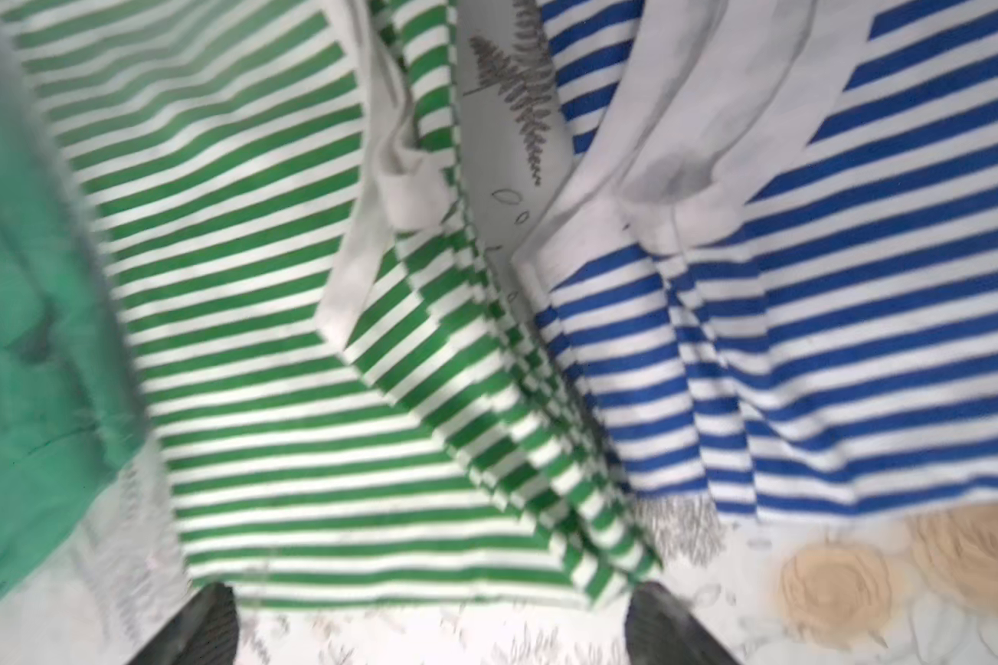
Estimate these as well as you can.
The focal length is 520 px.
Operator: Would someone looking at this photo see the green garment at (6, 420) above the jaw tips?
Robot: Yes.
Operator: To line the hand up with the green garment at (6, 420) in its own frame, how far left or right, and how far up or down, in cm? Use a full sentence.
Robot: Aligning the claw with the green garment at (6, 420) in the gripper frame takes 19.1 cm left and 5.3 cm down.
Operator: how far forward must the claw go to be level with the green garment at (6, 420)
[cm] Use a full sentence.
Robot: The forward distance from the fingertips along the gripper's pointing direction to the green garment at (6, 420) is 12.2 cm.
